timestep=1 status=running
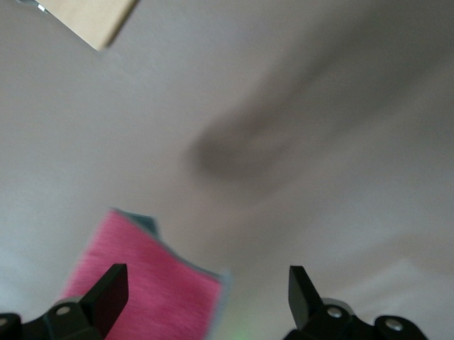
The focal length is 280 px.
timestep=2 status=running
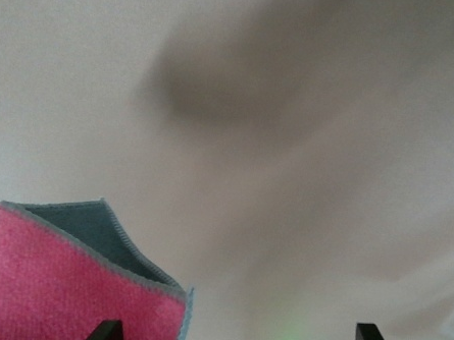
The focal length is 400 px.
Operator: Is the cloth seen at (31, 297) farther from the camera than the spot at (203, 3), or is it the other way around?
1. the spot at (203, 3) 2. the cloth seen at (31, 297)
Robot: 1
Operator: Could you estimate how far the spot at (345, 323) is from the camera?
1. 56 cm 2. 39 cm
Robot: 1
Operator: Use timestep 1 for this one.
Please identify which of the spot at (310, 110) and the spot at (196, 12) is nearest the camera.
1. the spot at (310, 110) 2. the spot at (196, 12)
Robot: 2
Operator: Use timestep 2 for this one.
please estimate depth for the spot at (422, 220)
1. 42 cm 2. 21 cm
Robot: 1
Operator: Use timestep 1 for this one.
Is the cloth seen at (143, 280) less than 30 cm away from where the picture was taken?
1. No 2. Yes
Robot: 2
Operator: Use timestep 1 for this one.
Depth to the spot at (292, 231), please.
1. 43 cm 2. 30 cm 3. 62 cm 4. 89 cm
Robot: 1
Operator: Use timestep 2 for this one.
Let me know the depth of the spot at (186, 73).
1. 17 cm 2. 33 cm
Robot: 2
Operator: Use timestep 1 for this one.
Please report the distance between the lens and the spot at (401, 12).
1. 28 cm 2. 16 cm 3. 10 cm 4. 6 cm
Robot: 1
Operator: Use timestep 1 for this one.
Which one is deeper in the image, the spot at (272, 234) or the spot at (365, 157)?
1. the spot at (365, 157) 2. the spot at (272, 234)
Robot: 2
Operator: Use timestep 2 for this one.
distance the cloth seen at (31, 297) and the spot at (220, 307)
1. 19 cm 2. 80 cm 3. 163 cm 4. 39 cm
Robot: 4
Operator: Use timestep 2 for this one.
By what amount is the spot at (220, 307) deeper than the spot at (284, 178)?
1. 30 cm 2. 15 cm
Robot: 2
